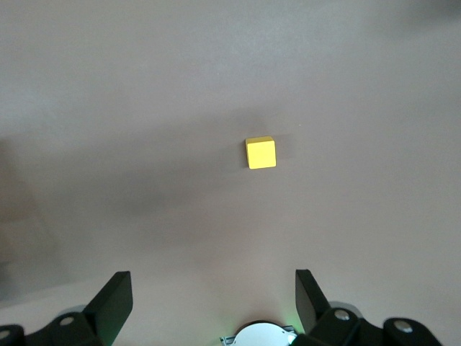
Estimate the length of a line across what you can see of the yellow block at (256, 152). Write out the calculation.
Actual size ≈ 5.2 cm
Endpoints: (246, 154), (275, 151)
Apparent size = √((275 - 246)² + (154 - 151)²) = 29 px
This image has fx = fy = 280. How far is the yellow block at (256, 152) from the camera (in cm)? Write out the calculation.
Distance = focal length · actual size / apparent size = 280 · 5.2 / 29 = 50.2 cm
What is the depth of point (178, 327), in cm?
70.0
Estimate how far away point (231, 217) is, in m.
0.603
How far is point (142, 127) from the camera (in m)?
0.539
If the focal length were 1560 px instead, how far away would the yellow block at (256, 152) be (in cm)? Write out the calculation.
Distance = focal length · actual size / apparent size = 1560 · 5.2 / 29 = 279.7 cm
